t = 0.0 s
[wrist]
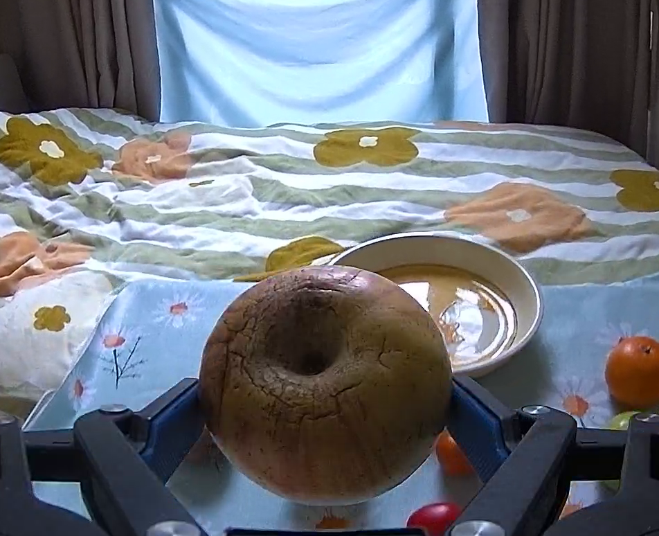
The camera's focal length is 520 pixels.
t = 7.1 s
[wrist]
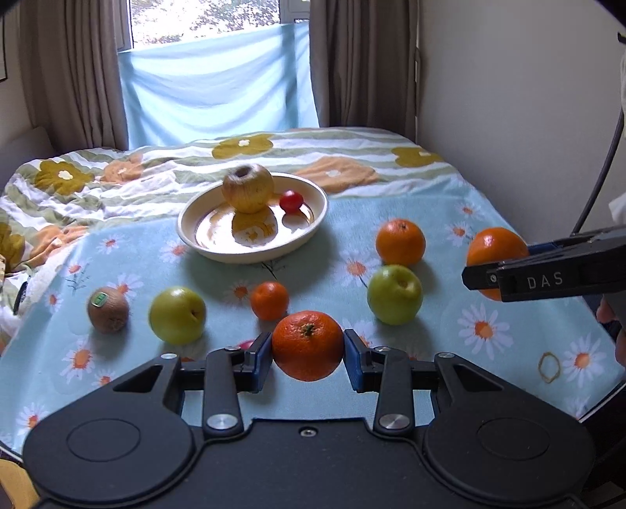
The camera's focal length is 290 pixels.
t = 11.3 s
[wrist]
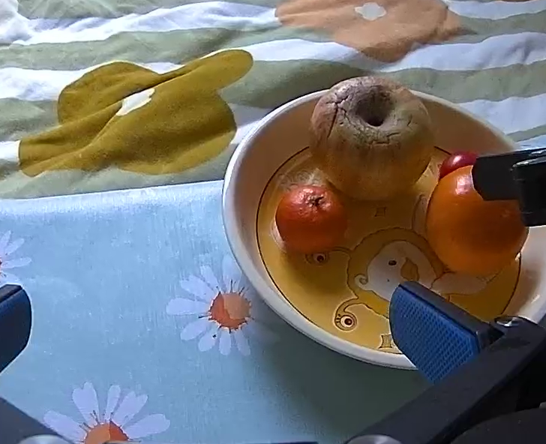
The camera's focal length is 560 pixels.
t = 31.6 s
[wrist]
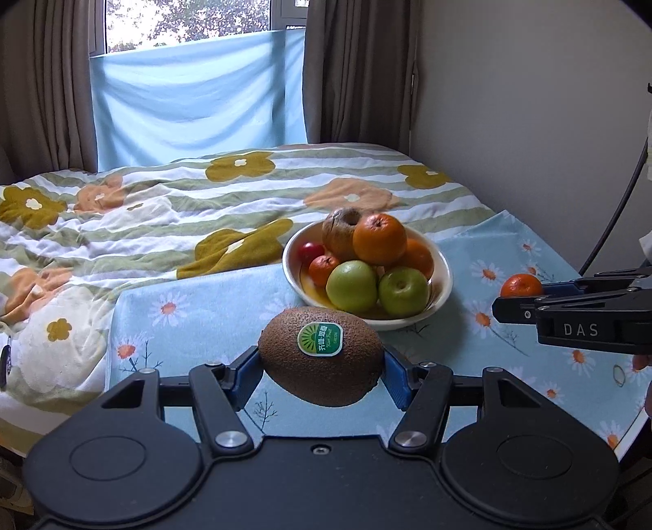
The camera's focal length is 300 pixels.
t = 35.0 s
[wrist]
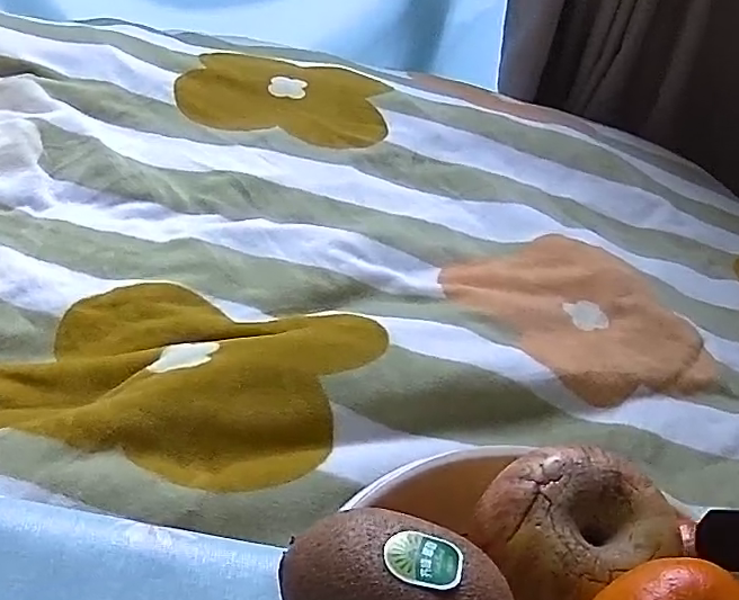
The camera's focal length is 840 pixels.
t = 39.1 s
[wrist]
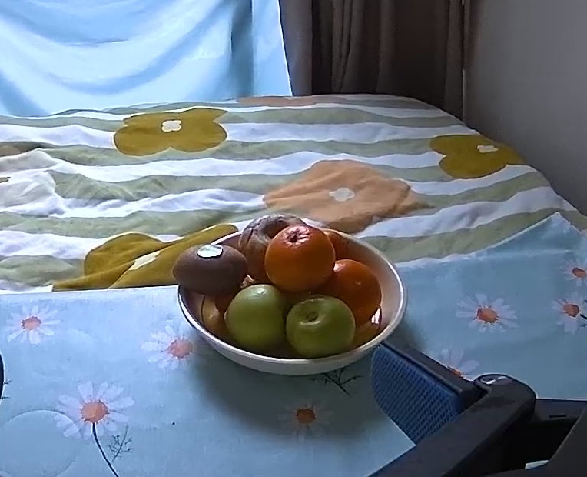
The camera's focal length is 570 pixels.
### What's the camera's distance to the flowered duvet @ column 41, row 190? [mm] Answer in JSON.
{"result_mm": 1064}

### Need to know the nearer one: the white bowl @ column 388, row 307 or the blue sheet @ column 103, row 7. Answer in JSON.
{"result": "white bowl"}

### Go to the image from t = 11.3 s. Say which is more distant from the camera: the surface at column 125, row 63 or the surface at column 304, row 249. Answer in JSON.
{"result": "surface at column 125, row 63"}

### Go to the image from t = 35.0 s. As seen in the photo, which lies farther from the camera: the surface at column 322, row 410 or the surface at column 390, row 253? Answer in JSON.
{"result": "surface at column 390, row 253"}

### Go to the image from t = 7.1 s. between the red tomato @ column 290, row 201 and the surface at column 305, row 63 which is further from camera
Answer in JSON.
{"result": "surface at column 305, row 63"}

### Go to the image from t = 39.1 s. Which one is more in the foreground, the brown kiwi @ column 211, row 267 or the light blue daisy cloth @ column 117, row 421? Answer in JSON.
{"result": "light blue daisy cloth"}

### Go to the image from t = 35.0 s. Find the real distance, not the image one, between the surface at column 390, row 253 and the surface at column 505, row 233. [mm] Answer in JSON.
{"result_mm": 156}

